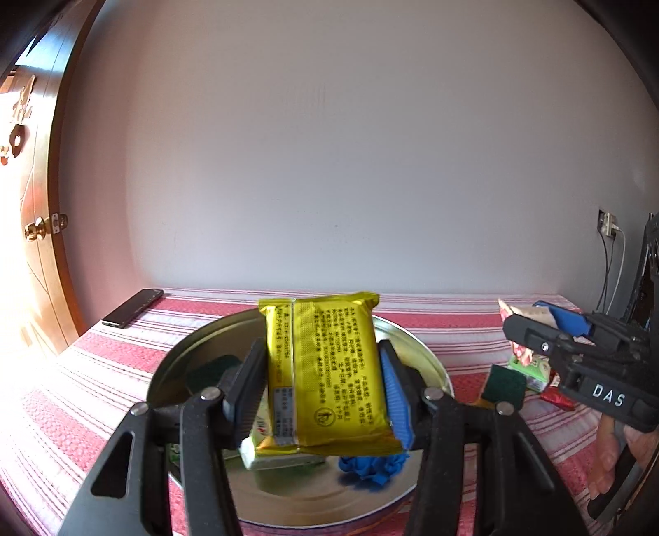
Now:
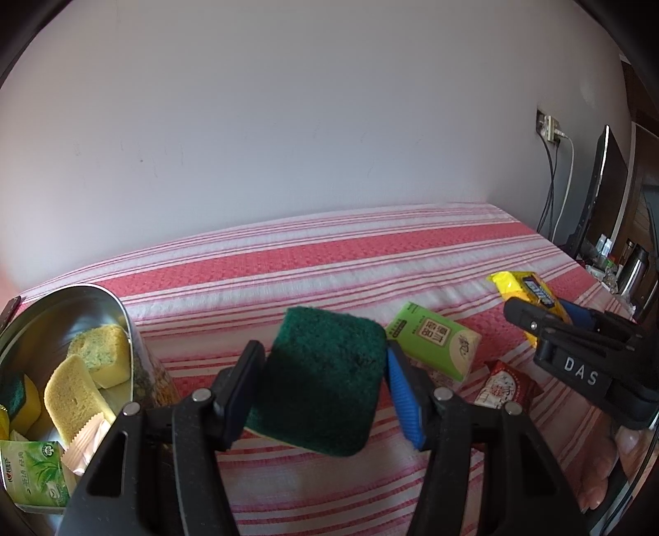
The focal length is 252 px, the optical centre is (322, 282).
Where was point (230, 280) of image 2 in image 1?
[412, 328]
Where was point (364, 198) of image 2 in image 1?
[479, 286]
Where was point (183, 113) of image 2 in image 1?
[377, 201]
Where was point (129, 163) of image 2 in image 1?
[327, 224]
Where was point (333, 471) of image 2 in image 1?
hidden
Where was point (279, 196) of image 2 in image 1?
[428, 277]
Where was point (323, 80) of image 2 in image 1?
[467, 199]
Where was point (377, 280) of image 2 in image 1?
[496, 339]
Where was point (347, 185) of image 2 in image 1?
[470, 276]
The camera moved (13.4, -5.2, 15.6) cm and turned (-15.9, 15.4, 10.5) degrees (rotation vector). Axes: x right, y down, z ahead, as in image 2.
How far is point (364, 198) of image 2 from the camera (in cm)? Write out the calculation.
Same point in image 1: (479, 286)
Lens distortion: too large to triangulate
Estimated depth ≈ 40.2 cm
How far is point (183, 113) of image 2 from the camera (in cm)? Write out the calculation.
Same point in image 1: (377, 201)
Lens distortion: too large to triangulate
Estimated depth ≈ 24.3 cm
